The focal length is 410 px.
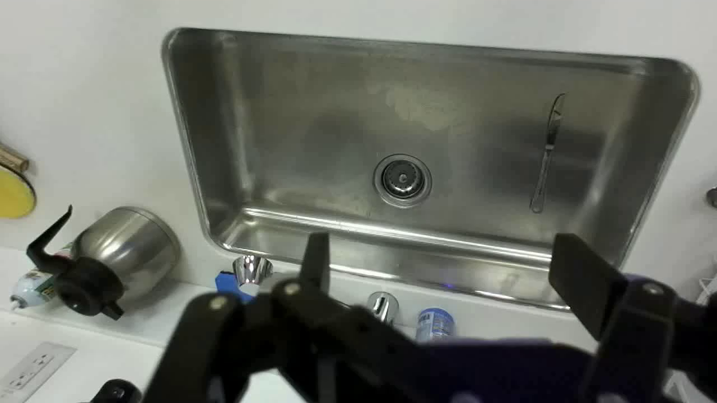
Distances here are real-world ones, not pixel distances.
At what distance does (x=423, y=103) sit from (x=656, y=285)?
61.8 cm

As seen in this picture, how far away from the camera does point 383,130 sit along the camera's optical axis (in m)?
0.746

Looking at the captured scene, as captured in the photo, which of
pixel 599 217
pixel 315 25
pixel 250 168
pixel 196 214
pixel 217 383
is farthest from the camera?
pixel 250 168

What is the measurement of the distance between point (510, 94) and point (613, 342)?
63.8cm

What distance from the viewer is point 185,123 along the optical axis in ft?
2.251

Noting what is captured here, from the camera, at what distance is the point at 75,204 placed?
2.754 feet

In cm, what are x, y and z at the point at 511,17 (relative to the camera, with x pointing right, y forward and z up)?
(18.3, 50.2, 22.7)

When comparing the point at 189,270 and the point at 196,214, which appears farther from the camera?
the point at 189,270

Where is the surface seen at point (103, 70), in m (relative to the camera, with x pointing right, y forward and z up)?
(-0.416, 0.665, 0.215)

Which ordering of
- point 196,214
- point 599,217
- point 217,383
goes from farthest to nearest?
point 196,214 → point 599,217 → point 217,383

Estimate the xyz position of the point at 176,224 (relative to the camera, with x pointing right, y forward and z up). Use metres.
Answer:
(-0.360, 0.800, -0.042)

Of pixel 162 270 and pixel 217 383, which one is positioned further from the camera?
pixel 162 270

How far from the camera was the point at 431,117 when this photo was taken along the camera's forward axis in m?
0.713

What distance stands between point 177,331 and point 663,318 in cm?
11.3

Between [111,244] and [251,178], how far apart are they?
28.2 cm

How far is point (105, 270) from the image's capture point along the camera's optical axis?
28.82 inches

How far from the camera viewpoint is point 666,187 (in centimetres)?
55.6

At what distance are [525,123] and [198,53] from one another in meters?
0.555

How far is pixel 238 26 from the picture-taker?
58.4 centimetres

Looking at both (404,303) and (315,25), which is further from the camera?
(404,303)

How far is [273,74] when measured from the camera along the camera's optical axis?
737mm

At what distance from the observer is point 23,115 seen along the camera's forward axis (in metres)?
0.750

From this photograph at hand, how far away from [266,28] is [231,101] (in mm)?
226
